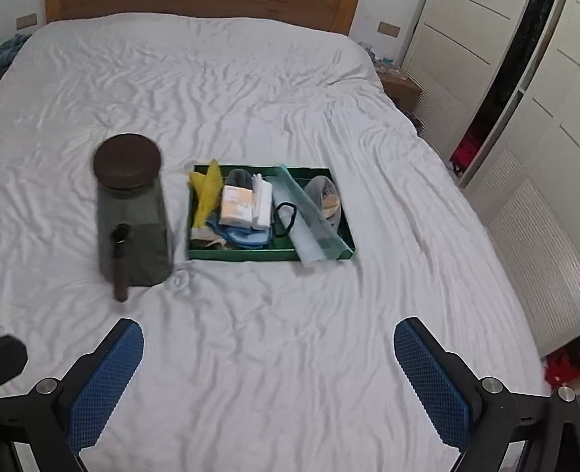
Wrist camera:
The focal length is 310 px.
farther from viewpoint the surface at (x=55, y=94) vs the surface at (x=222, y=422) ... The surface at (x=55, y=94).
the surface at (x=50, y=78) camera distance ... 74.7 centimeters.
bed position in the image ... (x=264, y=101)
